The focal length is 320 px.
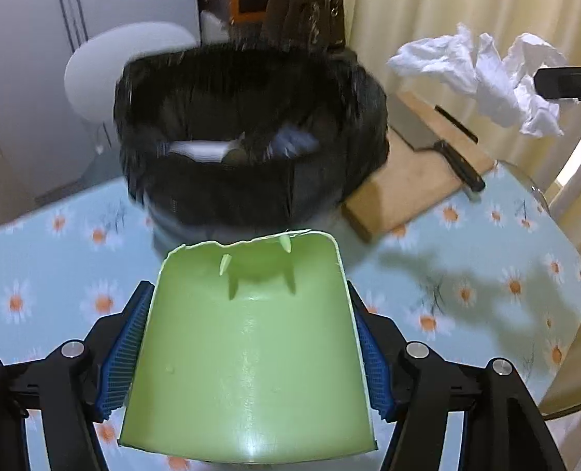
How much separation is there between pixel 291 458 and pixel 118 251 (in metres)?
0.351

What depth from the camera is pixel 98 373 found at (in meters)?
0.067

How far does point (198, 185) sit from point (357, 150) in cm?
12.3

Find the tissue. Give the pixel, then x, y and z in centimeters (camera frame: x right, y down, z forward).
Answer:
(483, 82), at (12.0, -8.7, 15.0)

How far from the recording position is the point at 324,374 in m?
0.094

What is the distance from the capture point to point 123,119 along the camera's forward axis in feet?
0.721

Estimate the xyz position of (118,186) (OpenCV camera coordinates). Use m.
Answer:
(-0.249, -0.069, 0.412)

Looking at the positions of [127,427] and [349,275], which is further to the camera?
[349,275]

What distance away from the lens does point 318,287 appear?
0.116 metres

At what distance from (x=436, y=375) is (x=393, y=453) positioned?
0.087 feet

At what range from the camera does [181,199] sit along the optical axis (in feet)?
0.731

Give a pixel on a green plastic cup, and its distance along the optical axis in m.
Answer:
[250, 351], 0.105 m

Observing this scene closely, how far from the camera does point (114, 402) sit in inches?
2.74

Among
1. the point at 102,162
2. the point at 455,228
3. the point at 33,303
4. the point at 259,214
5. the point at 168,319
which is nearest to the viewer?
the point at 168,319

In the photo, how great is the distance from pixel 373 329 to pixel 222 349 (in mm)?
51

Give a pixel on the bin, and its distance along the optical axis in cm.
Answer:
(250, 138), 42.9 cm

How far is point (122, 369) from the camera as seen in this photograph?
0.079 meters

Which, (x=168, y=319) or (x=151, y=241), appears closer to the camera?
(x=168, y=319)

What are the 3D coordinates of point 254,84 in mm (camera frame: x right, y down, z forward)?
(-43, -197, 380)

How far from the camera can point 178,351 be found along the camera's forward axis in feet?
0.328
